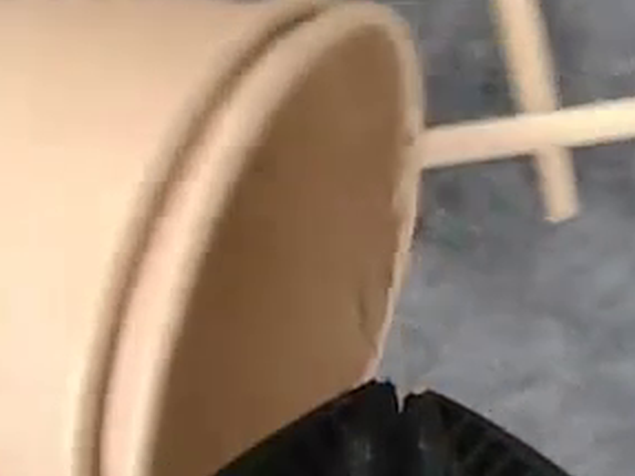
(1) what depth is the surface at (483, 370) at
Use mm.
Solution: 182 millimeters
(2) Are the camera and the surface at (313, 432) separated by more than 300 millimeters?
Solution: no
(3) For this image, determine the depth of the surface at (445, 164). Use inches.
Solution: 6.3 inches
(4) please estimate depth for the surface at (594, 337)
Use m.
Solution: 0.174 meters
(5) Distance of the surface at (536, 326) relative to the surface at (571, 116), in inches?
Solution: 1.7 inches
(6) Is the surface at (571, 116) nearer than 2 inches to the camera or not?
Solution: no
